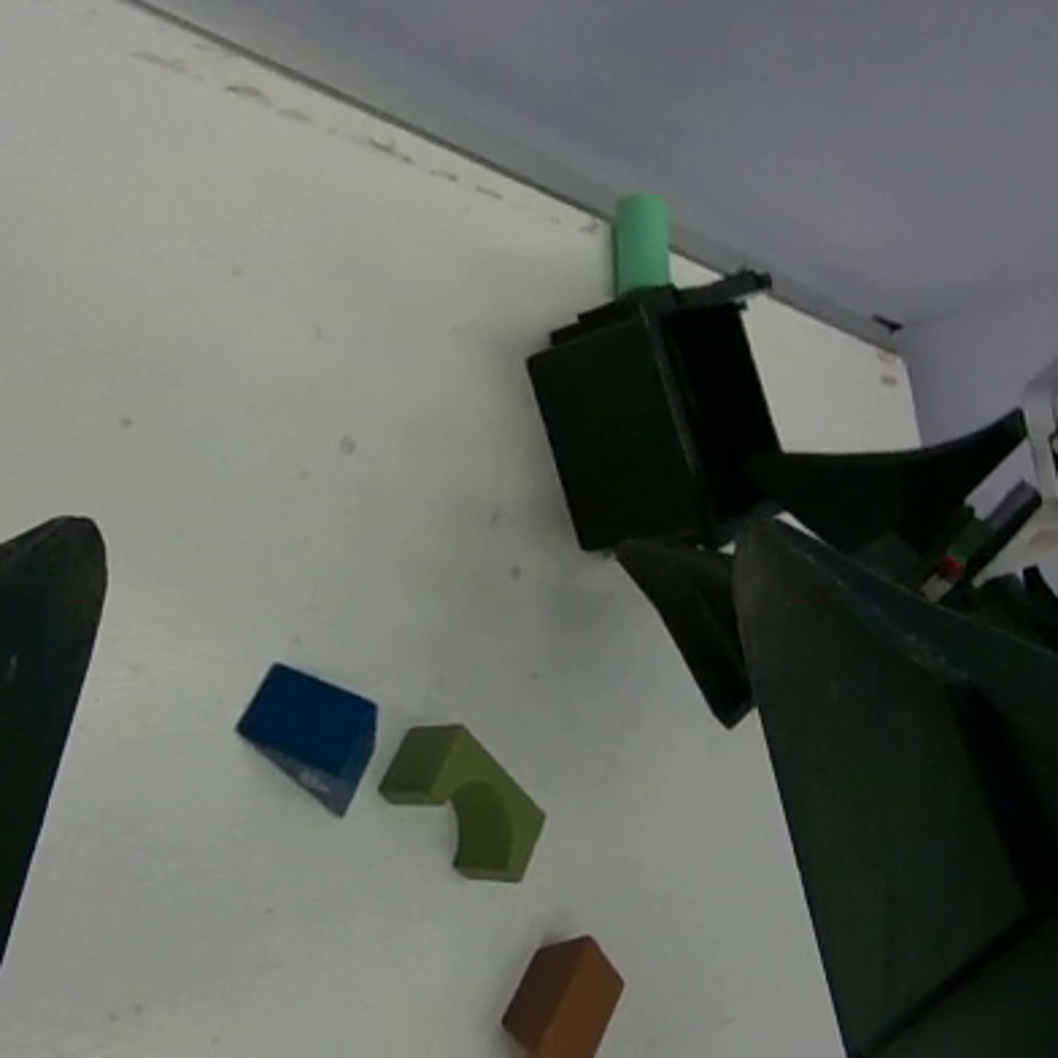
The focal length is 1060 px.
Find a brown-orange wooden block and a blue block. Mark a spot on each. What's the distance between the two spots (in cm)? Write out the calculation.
Brown-orange wooden block: at (560, 1016), depth: about 40.6 cm
Blue block: at (314, 727), depth: about 36.5 cm
Offset across the image: about 15.4 cm
Depth offset = 40.6 - 36.5 = 4.1 cm
Total distance = sqrt(offset across the image^2 + depth offset^2) = sqrt(15.4^2 + 4.1^2) = 15.9 cm
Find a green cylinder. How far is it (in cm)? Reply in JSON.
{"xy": [643, 214], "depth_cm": 59.7}
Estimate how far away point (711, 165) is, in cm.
65.5
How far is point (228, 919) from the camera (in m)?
0.342
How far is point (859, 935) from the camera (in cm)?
10.5
